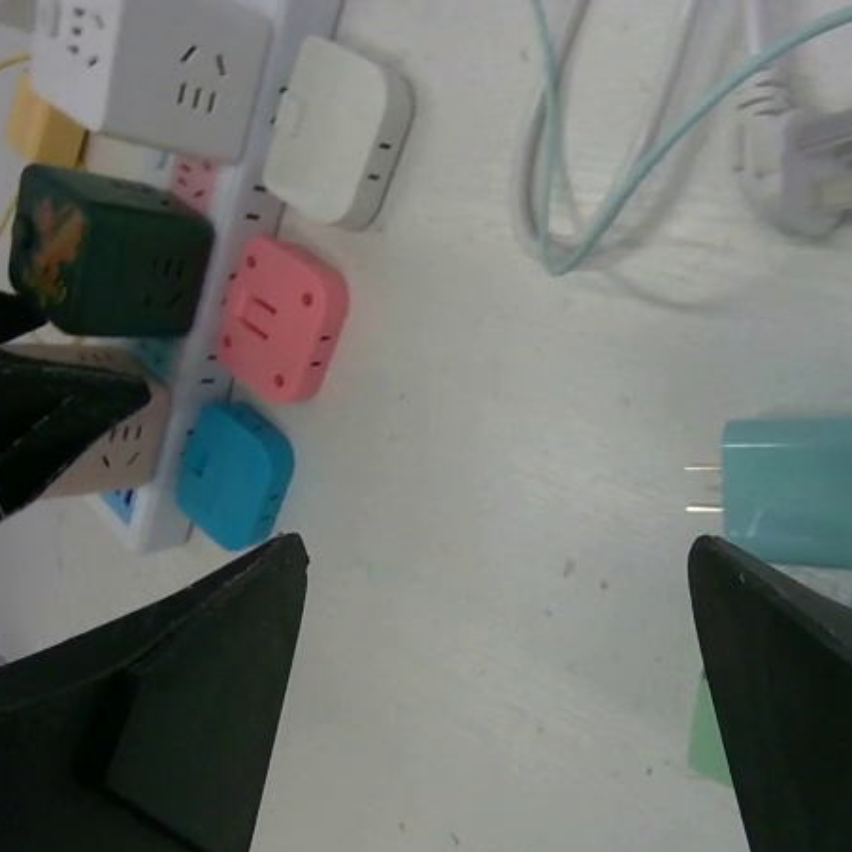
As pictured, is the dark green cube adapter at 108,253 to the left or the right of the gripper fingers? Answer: left
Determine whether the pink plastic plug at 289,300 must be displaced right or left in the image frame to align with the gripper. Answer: right
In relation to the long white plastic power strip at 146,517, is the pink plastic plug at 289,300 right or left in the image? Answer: right
